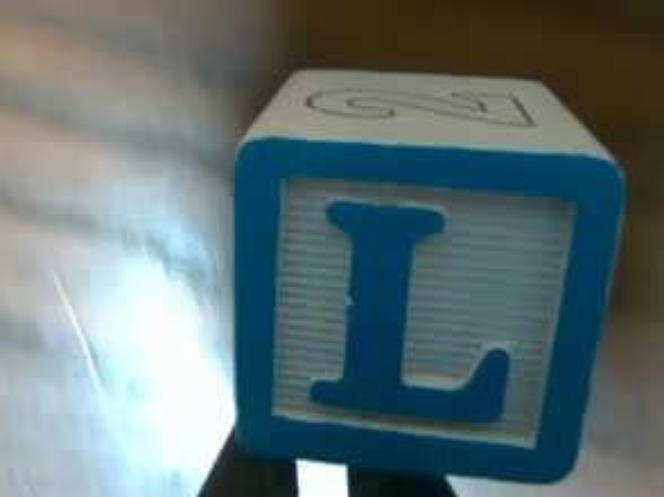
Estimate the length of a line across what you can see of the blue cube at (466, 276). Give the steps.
True span: about 3.0 cm
Edges: (235, 257), (609, 288)
Span in the image = sqrt((609 - 235)^2 + (288 - 257)^2) = 375 px
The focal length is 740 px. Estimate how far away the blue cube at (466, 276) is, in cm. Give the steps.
Depth = focal length * true span / span in the image = 740 * 3.0 / 375 = 5.9 cm
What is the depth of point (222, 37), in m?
0.086
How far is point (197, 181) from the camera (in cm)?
9.2
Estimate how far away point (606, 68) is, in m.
0.082
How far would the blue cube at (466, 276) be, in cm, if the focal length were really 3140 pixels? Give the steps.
Depth = focal length * true span / span in the image = 3140 * 3.0 / 375 = 25.1 cm
